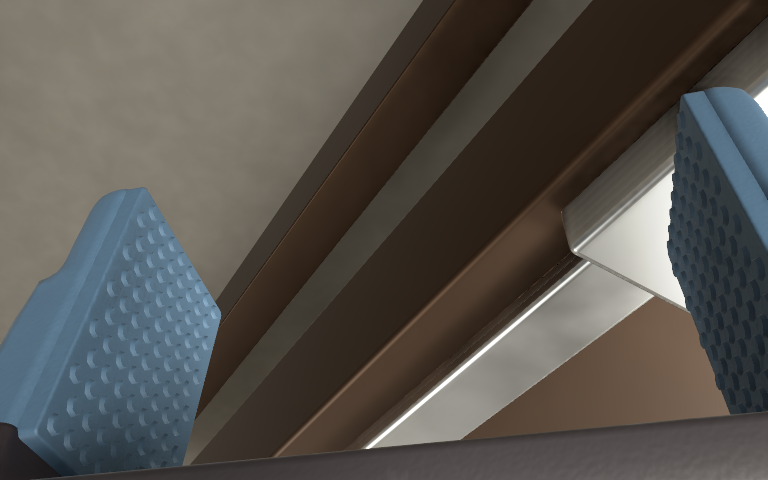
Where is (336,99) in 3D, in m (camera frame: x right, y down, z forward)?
(-0.078, -0.231, 1.116)

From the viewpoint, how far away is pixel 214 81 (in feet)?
3.607

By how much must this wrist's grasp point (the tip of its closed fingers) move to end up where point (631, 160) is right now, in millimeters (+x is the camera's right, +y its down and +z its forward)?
(47, -13, 15)

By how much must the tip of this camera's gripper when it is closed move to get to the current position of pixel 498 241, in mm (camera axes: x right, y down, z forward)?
(23, 4, 40)

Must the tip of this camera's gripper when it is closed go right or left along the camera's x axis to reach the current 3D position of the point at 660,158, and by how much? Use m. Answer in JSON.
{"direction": "right", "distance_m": 0.050}

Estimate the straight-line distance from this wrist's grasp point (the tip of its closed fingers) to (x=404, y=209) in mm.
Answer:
1143

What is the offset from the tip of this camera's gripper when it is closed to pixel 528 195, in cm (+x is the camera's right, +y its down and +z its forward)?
(2.9, -0.7, 3.3)

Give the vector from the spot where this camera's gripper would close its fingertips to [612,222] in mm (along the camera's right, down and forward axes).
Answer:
(43, 0, 15)

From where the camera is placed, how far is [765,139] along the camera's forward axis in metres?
0.097

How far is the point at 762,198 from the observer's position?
90 millimetres

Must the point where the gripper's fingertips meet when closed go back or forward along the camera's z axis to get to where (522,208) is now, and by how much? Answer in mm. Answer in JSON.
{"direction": "forward", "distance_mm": 33}

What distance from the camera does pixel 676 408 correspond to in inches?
8.58

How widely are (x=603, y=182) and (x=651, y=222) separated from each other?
14 millimetres

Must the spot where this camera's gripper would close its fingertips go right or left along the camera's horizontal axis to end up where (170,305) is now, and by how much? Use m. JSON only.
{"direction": "left", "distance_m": 0.047}

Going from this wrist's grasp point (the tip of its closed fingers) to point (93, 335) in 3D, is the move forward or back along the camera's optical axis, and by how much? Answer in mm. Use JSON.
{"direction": "back", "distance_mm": 27}

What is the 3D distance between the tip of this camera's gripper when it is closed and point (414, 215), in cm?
9.1

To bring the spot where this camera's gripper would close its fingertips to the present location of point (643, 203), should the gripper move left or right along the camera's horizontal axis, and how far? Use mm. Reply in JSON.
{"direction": "right", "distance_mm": 48}

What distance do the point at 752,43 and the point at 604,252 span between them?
51mm

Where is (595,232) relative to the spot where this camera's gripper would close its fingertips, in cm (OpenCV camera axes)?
(4.0, 0.2, 1.7)

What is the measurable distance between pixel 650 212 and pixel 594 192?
14 mm
